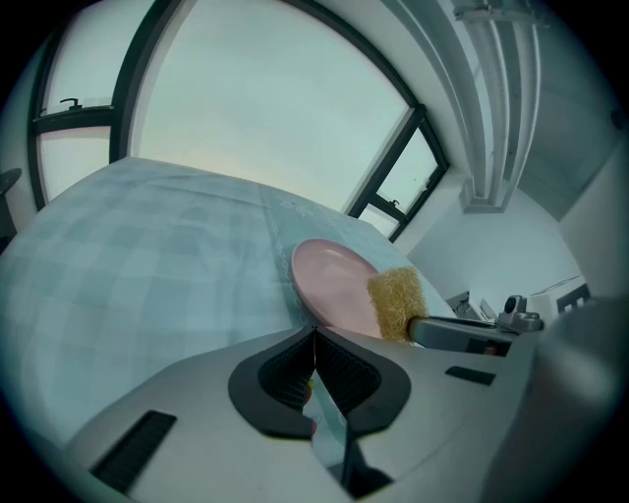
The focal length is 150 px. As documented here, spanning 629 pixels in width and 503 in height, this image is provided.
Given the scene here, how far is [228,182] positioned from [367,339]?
0.56 m

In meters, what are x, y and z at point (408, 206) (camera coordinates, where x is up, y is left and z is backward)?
(0.537, -1.076, -1.508)

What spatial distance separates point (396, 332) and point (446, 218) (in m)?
1.80

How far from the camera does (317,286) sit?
0.878 ft

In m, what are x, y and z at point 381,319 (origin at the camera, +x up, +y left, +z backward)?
(-0.072, -0.072, -0.145)

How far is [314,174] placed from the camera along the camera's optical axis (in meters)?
0.94

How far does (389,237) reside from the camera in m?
1.77

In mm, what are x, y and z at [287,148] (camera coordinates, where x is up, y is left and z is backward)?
(619, 163, -764)

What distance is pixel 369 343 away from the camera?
0.08m

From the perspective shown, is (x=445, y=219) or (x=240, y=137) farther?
(x=445, y=219)

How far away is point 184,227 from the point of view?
21.5cm

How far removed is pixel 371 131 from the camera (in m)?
0.82

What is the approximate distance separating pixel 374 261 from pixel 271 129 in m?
0.86

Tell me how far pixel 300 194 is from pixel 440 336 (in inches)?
41.71

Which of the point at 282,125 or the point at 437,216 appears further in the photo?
the point at 437,216

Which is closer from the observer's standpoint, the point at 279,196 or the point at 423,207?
the point at 279,196

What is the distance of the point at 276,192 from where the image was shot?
557 mm

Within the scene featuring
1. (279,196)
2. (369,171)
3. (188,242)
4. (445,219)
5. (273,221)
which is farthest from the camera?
(445,219)

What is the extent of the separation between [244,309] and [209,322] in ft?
0.15

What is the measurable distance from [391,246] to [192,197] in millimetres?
877

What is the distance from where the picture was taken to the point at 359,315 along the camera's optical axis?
257 millimetres

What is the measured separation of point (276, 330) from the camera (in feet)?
0.56

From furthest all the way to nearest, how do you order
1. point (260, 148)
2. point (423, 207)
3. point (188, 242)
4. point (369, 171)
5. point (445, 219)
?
point (423, 207) > point (445, 219) > point (369, 171) > point (260, 148) > point (188, 242)
